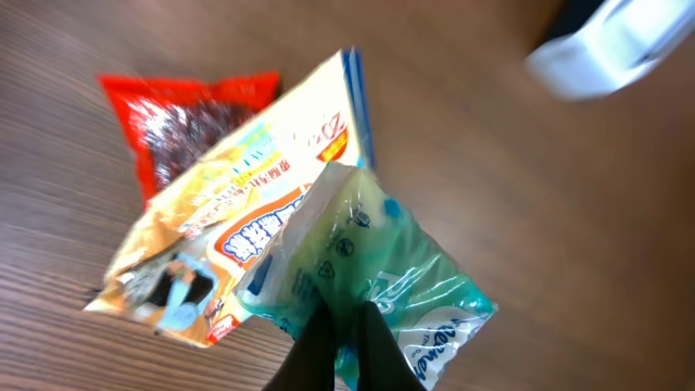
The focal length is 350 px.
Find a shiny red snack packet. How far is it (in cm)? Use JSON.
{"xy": [177, 114], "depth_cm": 24.9}
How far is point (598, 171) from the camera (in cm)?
42.4
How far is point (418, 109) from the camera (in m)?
0.317
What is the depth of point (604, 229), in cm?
45.7
